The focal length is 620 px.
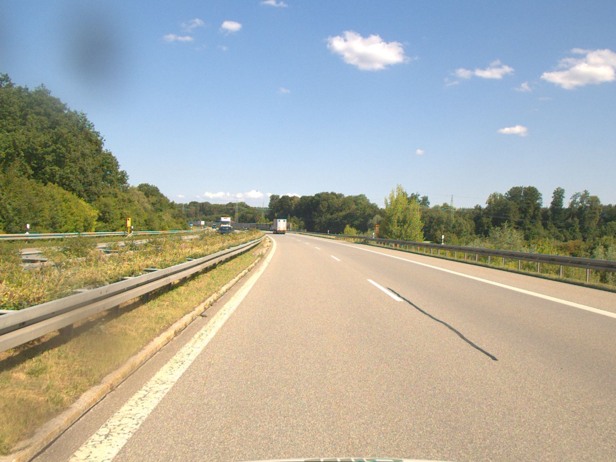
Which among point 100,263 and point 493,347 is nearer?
point 493,347

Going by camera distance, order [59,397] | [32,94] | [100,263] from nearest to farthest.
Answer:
[59,397]
[100,263]
[32,94]

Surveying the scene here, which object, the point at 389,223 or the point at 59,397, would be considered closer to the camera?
the point at 59,397

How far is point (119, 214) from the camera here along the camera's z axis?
68.2 meters

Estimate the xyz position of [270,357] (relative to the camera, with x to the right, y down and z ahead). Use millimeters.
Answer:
(-453, 1462, 7577)

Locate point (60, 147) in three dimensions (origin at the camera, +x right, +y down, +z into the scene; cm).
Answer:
(-2394, -768, 6061)

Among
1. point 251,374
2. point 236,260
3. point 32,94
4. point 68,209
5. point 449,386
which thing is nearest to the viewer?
point 449,386

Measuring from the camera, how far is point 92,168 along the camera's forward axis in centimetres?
7359

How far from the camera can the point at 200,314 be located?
11.1m

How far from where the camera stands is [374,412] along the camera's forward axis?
5.22 metres

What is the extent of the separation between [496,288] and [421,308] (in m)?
5.12

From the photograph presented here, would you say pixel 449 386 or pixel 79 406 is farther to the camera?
pixel 449 386

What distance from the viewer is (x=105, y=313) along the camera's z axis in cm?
836

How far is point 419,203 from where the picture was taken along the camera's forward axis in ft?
222

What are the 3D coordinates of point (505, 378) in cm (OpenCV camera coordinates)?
(205, 146, 643)

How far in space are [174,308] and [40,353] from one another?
168 inches

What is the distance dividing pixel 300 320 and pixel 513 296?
20.9 feet

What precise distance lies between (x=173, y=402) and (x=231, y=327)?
166 inches

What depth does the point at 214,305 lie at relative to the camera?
41.2ft

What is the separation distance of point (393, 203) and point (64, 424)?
6419 cm

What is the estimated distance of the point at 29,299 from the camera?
6111mm

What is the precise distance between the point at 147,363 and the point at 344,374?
2.24 meters

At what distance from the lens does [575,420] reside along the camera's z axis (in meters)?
4.95
